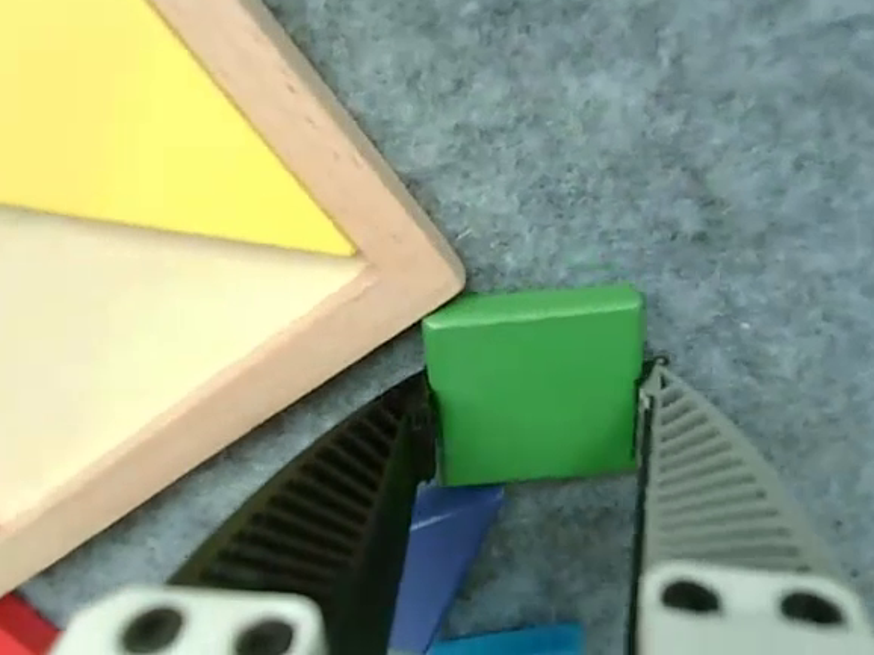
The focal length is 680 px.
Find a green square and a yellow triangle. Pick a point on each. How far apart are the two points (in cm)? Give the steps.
Green square: pixel (533, 371), depth ≈ 10.9 cm
Yellow triangle: pixel (117, 132), depth ≈ 9.4 cm
Difference across the image ≈ 6.8 cm
Depth difference = 10.9 − 9.4 = 1.5 cm
Distance = √(difference across the image² + depth difference²) = √(6.8² + 1.5²) = 7.0 cm
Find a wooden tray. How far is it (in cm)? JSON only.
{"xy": [150, 344], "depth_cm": 11.8}
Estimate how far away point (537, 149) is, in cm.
10.3
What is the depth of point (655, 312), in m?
0.114
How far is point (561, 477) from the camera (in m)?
0.118
